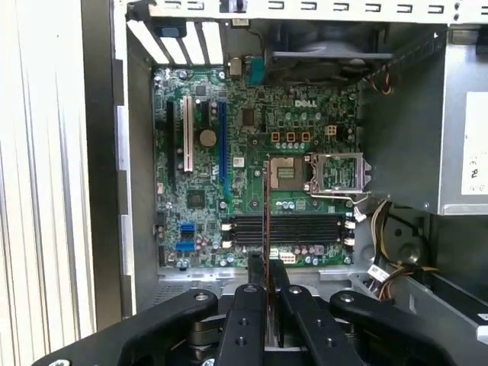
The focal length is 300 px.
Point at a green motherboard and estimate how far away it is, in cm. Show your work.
Location: (221, 127)
Endpoints: (255, 86), (257, 250)
Size in the image = sqrt((257 - 255)^2 + (250 - 86)^2) = 164 px
Real size ≈ 20.0 cm
Distance from the camera = focal length * real size / size in the image = 300 * 20.0 / 164 = 36.6 cm
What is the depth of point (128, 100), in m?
0.213
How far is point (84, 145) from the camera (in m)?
0.367
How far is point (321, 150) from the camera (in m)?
0.370
